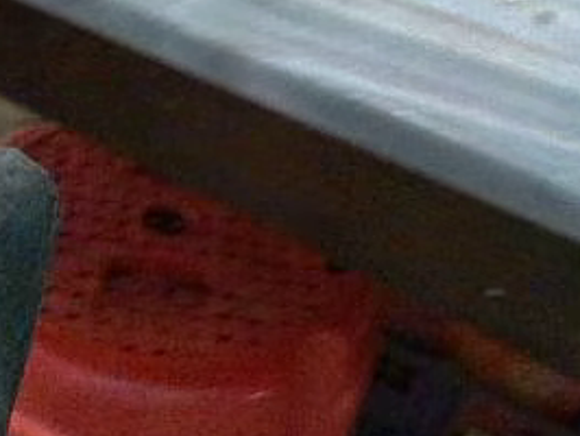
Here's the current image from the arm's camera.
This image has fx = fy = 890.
estimated depth of the surface at (53, 343) ... 504 millimetres
sensor-to-surface at (469, 101) distance ... 263 millimetres
depth to the surface at (149, 395) ... 504 millimetres
the surface at (358, 66)-the surface at (284, 325) closer to camera ... the surface at (358, 66)
the surface at (461, 94) depth value ... 265 millimetres
measured depth of the surface at (92, 214) ... 586 millimetres
